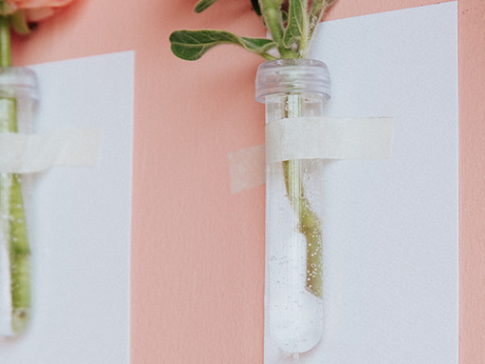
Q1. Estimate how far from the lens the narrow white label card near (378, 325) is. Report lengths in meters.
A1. 0.701 meters

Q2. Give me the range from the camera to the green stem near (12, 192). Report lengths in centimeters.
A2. 75.4 centimeters

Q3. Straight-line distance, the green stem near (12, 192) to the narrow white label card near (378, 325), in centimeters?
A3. 13.8 centimeters

